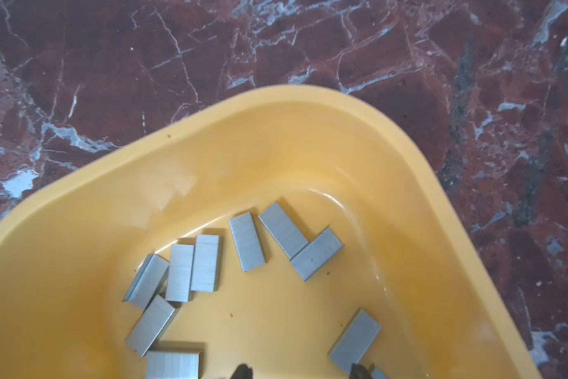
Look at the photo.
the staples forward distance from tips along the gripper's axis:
0.03 m
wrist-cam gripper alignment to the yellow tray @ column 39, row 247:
0.09 m left, 0.03 m up
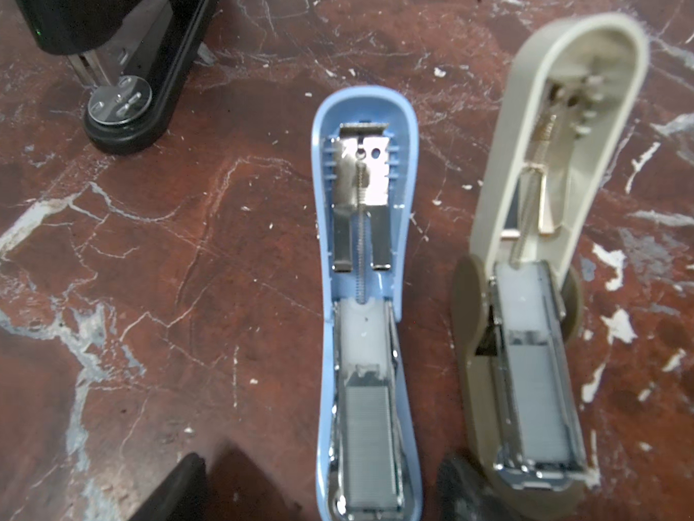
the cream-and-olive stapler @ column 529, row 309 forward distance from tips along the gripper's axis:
0.02 m
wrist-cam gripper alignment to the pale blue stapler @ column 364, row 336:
0.01 m right, 0.03 m up
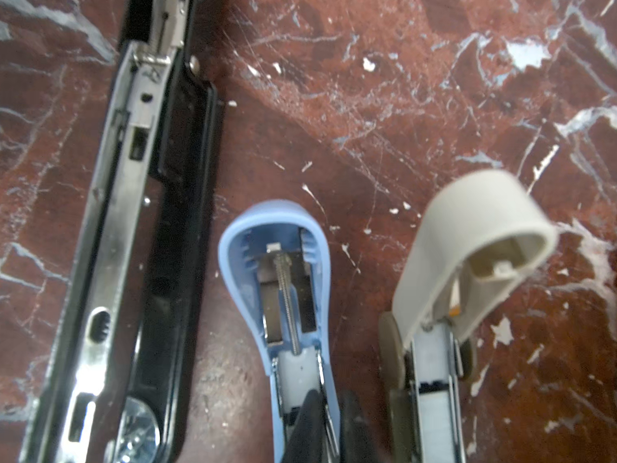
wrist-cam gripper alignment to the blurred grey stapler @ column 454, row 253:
0.03 m right, 0.06 m up
